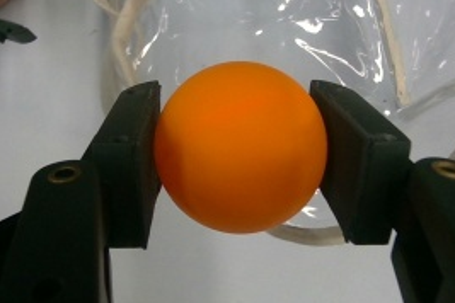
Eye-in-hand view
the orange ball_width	44 millimetres
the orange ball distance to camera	86 millimetres
